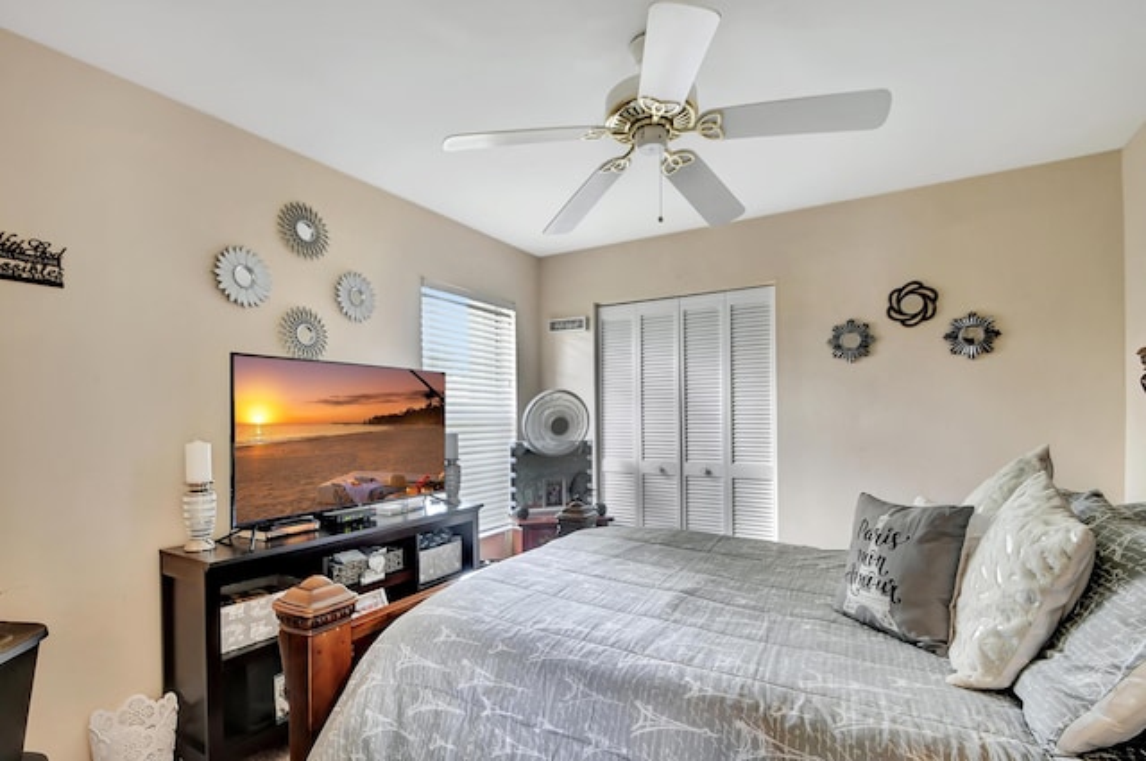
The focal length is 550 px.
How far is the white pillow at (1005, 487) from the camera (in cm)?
157.6
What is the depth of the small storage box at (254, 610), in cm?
203.1
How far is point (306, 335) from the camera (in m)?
2.598
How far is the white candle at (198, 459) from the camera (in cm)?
205.3
